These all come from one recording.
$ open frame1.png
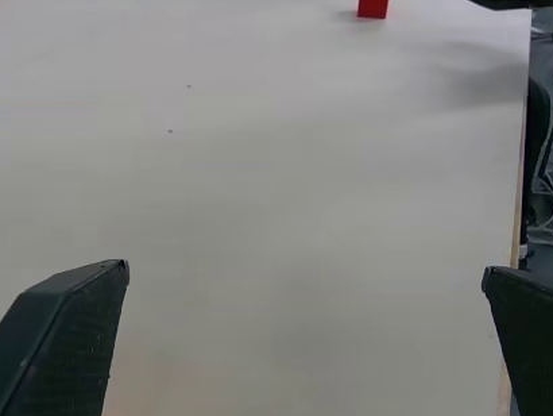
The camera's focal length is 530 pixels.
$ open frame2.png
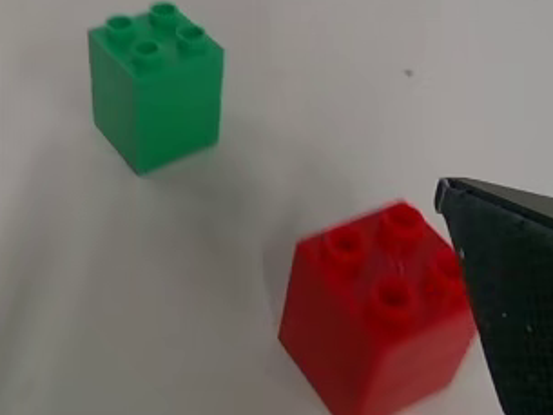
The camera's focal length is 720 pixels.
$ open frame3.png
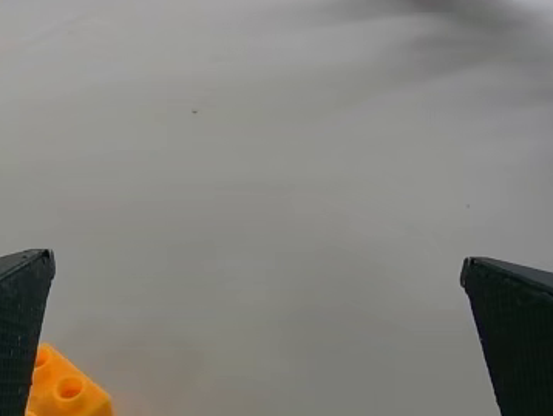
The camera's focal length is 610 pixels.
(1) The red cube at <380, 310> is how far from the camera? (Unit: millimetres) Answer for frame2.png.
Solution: Its depth is about 150 mm.
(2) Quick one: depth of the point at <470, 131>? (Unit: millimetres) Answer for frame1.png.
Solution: It's roughly 371 mm from the lens.
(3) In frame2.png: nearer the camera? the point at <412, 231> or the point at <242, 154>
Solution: Closer: the point at <412, 231>
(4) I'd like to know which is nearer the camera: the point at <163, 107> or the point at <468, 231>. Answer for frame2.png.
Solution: I'd say the point at <468, 231>.
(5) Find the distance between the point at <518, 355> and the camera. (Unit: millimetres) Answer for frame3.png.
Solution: Roughly 88 mm from the viewpoint.
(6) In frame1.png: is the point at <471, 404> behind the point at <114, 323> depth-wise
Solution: Yep.
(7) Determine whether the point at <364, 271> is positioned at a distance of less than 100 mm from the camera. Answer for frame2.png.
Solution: Nope.
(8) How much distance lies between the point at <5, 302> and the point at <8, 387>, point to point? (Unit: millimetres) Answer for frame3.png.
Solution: Roughly 11 mm.
